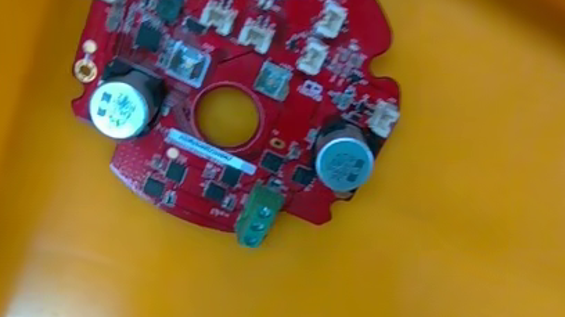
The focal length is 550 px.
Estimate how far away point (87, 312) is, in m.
0.189
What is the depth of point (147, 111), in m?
0.146
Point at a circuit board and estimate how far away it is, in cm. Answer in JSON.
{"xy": [288, 21], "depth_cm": 14.9}
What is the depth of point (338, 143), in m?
0.149
